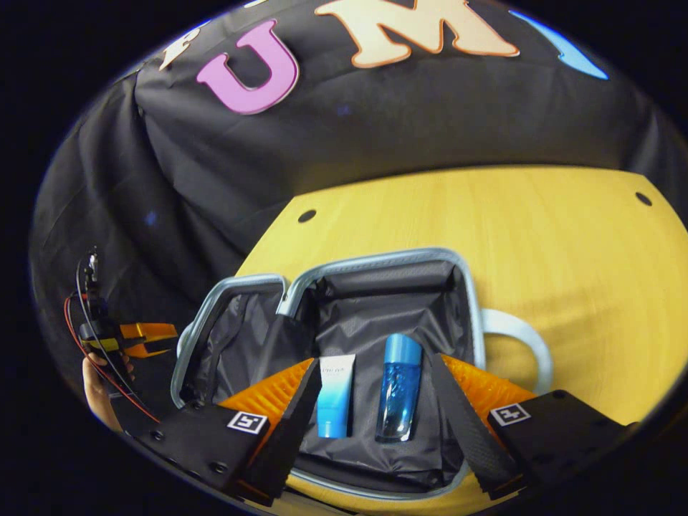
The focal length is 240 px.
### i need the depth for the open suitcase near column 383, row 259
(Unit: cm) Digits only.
27.3

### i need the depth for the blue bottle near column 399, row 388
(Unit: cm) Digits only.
18.6

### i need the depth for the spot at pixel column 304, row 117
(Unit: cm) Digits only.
43.0

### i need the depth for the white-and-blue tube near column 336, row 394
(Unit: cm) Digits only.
21.5

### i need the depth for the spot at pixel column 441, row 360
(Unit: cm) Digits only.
10.9

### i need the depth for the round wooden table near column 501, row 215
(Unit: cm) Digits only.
33.4

